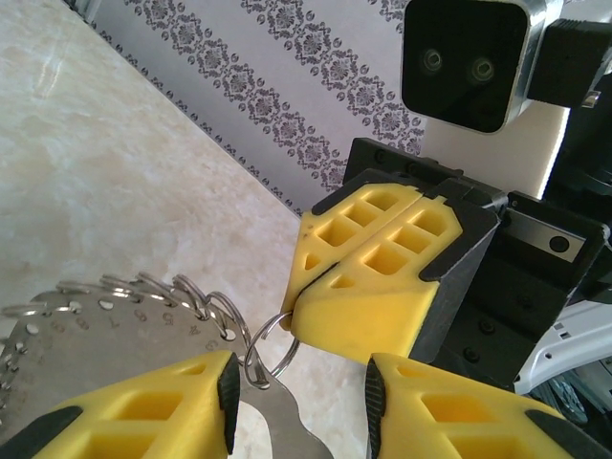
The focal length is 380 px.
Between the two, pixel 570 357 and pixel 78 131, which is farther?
pixel 78 131

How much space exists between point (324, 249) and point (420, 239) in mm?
30

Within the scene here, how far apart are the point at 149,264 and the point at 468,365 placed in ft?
1.00

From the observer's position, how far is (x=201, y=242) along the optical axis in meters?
0.44

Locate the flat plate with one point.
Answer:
(105, 330)

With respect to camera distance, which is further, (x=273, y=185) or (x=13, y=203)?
(x=273, y=185)

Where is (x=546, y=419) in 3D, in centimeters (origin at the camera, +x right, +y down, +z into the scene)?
(4.1, 3.1, 6.1)

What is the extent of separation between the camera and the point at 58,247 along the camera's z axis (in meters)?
0.32

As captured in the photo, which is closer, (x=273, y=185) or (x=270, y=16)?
(x=270, y=16)

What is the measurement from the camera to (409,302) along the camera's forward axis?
103mm

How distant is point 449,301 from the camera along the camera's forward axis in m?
0.12

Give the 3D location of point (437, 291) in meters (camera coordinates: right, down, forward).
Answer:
(0.038, 0.016, 0.105)

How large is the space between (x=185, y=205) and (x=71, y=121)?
0.16 meters

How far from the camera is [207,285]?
1.317 ft

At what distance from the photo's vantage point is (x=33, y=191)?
0.33m

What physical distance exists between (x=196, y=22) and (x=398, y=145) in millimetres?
401

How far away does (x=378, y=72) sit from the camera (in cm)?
59.8

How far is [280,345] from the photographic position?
0.41 metres
